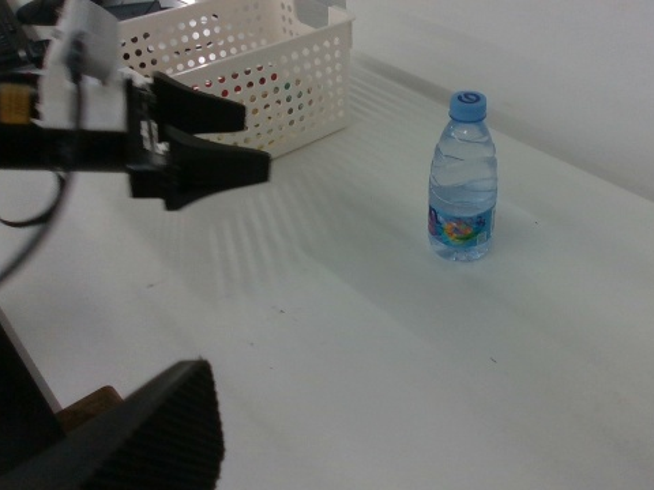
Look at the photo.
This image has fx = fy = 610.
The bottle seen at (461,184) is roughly 63 millimeters across.
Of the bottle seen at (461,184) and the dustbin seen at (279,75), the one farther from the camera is the dustbin.
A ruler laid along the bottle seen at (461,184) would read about 164 millimeters.
